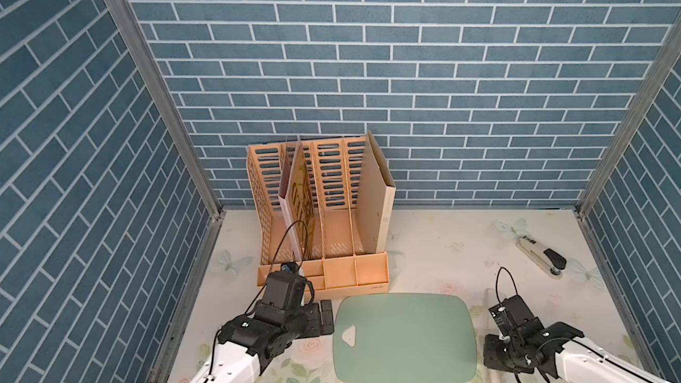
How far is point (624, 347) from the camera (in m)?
0.955
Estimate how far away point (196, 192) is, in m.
1.171
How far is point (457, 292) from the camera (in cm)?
103.5
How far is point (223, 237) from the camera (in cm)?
117.5
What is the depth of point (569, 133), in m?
1.063
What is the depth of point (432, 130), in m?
1.051
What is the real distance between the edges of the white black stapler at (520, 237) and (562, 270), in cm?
14.7
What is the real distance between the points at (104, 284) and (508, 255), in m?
0.988
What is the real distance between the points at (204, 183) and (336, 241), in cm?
43.6
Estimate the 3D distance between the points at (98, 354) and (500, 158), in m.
1.076
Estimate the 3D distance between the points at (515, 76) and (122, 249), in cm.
98.0
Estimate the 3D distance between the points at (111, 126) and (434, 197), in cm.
86.3
